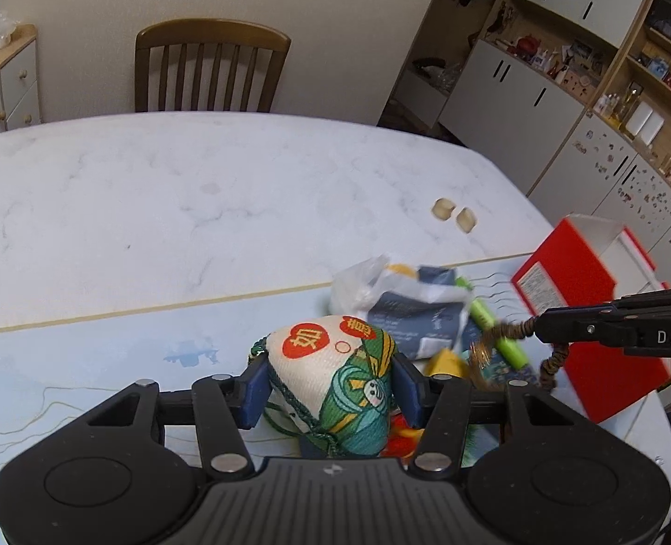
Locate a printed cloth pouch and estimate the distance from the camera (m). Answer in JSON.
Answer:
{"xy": [335, 380], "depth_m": 0.124}

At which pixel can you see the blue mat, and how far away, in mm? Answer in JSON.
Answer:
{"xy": [103, 366], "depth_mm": 183}

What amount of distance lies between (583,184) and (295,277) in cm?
206.7

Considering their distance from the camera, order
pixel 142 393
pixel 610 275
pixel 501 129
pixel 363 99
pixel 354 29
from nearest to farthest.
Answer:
pixel 142 393
pixel 610 275
pixel 354 29
pixel 363 99
pixel 501 129

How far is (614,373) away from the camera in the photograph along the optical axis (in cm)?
25.7

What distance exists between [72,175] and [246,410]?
0.33 meters

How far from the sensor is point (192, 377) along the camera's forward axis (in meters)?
0.20

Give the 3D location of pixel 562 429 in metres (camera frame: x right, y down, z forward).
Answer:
(0.053, 0.036, 0.062)

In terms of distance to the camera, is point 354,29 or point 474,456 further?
point 354,29

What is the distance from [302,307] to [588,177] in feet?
6.83

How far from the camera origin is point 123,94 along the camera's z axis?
829 millimetres

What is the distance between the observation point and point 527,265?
1.177 ft

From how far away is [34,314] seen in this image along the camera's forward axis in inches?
7.12

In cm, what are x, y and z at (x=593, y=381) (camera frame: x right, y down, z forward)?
(27.4, 11.4, 28.0)

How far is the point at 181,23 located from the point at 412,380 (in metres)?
1.01

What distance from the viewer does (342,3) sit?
894 millimetres

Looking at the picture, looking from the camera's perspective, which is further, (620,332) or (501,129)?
(501,129)

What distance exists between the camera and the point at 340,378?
0.411 feet

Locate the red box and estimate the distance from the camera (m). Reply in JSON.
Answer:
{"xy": [576, 269], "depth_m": 0.300}

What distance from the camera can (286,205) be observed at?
0.34 m
